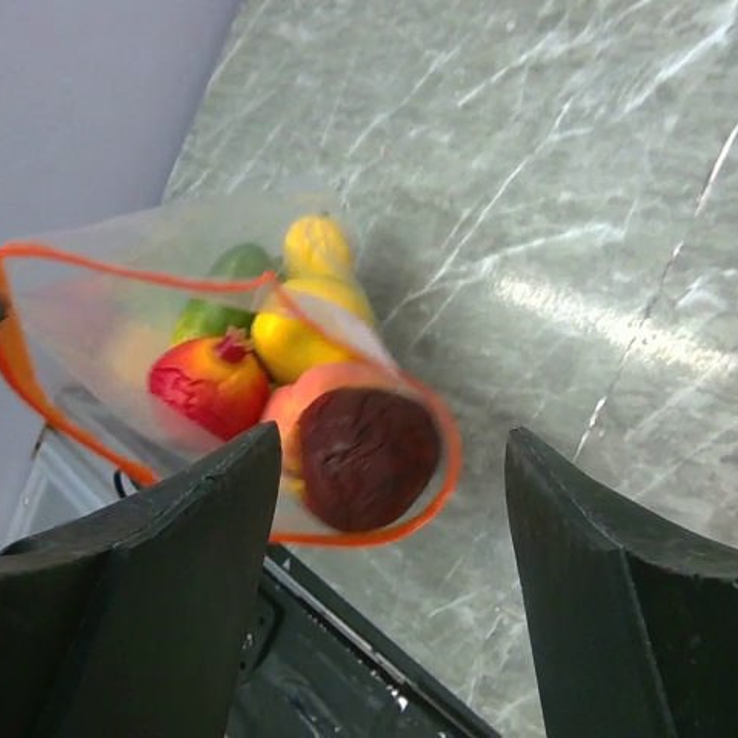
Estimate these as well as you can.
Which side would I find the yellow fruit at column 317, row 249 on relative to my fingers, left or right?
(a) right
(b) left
(b)
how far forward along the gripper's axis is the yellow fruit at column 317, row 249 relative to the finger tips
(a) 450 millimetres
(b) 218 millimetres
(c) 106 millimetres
(b)
